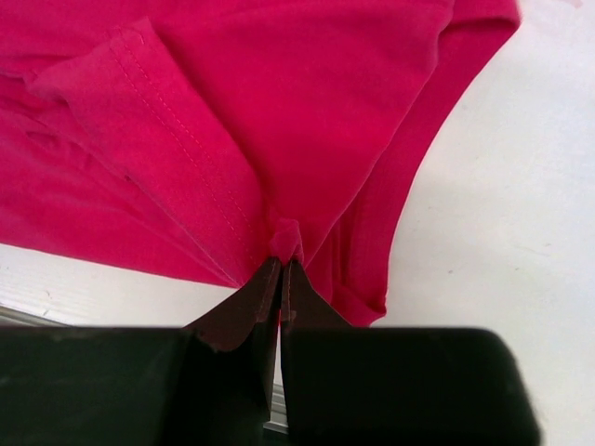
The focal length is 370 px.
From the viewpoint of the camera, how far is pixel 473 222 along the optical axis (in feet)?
0.733

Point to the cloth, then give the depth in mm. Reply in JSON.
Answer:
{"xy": [280, 111], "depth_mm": 196}

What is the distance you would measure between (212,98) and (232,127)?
19 millimetres

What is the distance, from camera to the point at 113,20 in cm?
18.8

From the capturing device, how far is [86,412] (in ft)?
0.098

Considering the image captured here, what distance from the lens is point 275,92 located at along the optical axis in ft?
0.635

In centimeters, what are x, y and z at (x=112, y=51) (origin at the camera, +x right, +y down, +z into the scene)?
(-9.3, -8.9, 18.0)

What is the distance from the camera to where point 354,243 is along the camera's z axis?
0.728 feet

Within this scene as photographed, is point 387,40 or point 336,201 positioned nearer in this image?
point 387,40

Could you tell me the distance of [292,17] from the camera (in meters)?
0.176

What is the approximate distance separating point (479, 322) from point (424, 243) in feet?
0.245

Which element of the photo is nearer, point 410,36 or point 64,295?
point 410,36

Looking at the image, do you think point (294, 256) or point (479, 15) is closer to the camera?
point (294, 256)

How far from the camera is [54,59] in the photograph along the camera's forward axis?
0.197 meters

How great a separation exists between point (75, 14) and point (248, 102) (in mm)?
100

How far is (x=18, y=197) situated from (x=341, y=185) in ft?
0.656

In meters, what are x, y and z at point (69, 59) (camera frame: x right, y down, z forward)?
(-0.120, -0.089, 0.189)

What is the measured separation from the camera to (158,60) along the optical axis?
7.16 inches
